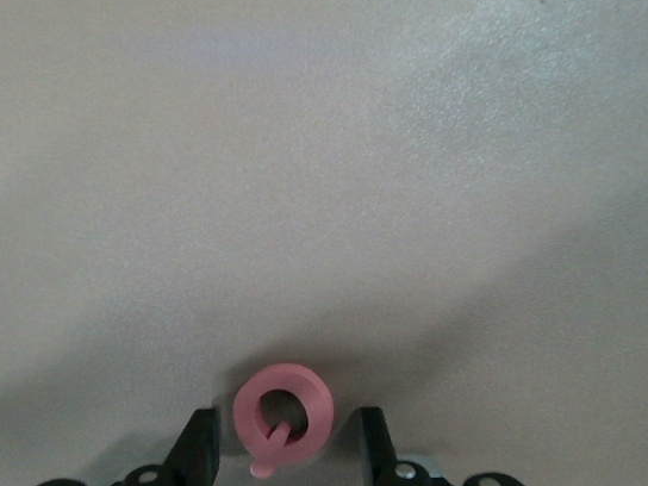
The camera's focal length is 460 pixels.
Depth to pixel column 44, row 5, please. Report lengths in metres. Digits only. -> 0.156
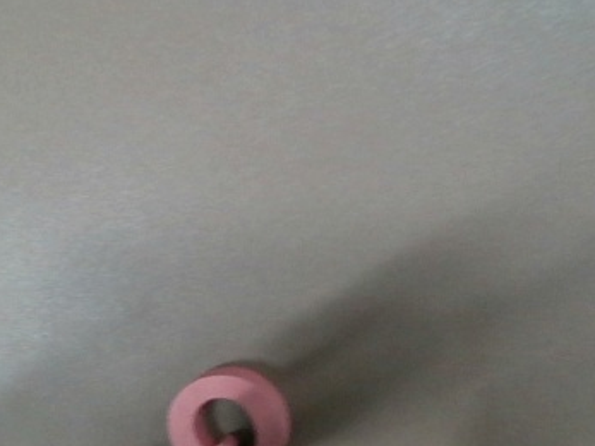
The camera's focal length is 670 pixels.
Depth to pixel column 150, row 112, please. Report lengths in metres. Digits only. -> 0.178
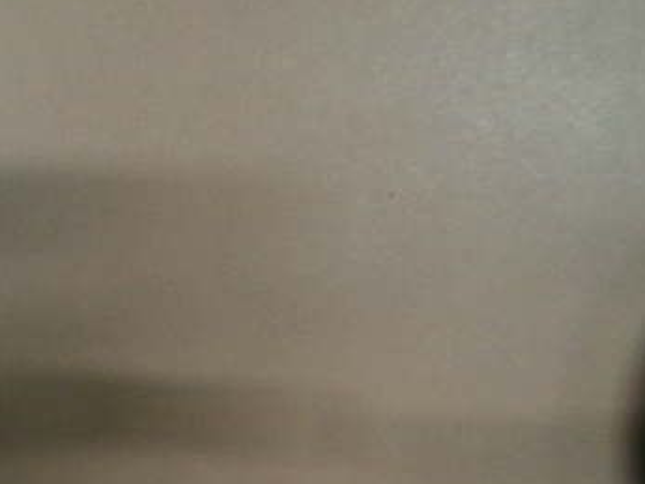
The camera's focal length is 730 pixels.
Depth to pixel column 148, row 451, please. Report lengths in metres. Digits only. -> 0.285
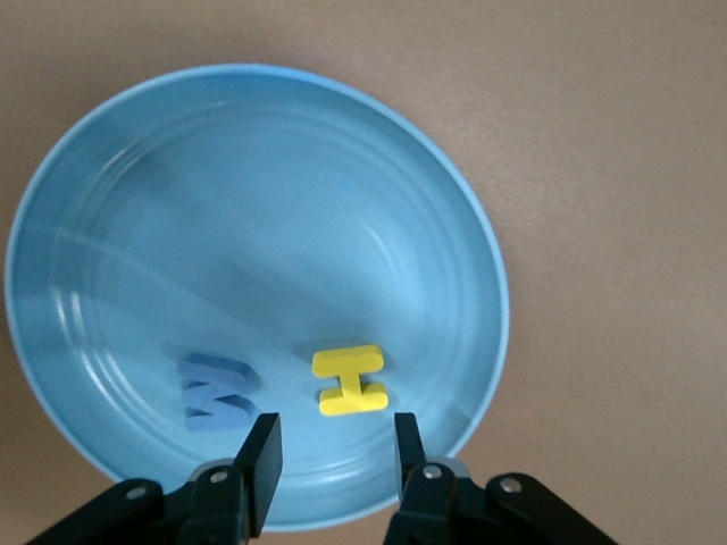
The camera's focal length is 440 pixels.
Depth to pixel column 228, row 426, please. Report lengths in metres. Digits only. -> 0.203
